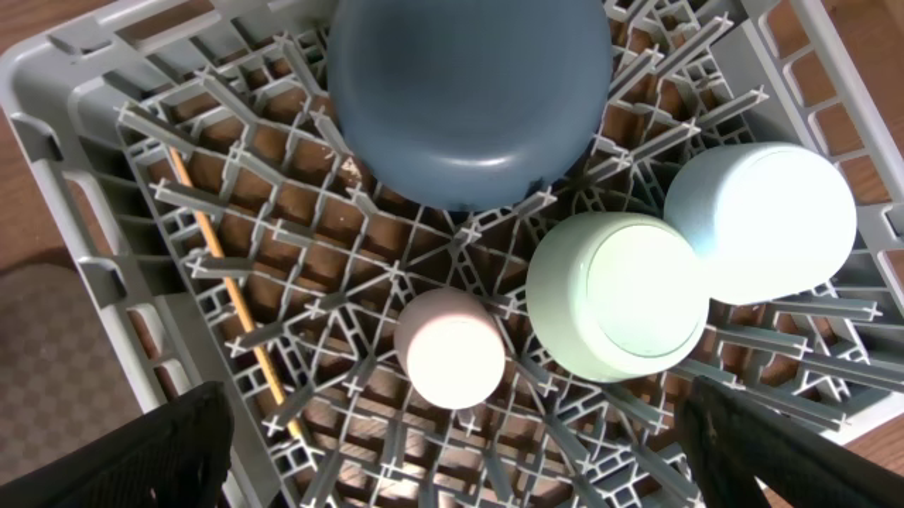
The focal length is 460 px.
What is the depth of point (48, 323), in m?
0.353
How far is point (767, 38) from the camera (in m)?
0.330
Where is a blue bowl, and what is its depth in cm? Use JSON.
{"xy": [469, 78], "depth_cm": 28.0}
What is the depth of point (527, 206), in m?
0.336
